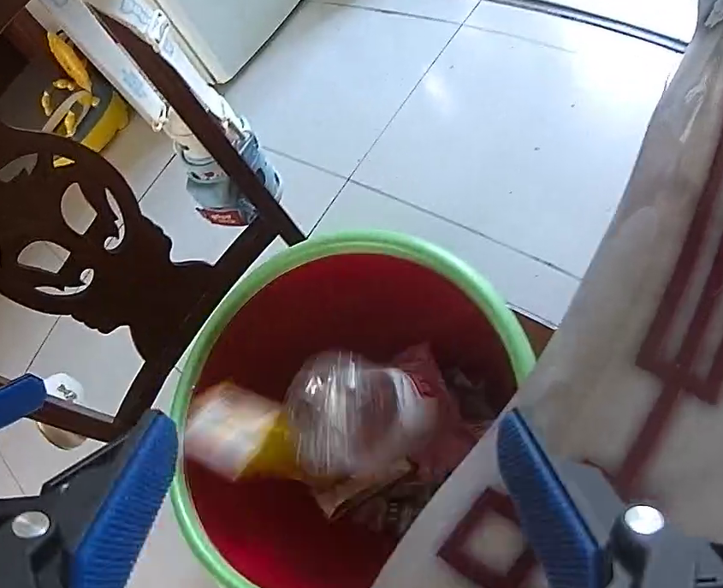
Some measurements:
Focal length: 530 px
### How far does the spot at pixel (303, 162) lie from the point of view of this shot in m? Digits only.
1.29

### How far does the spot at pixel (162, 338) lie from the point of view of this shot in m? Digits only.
0.57

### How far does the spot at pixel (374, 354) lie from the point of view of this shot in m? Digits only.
0.42

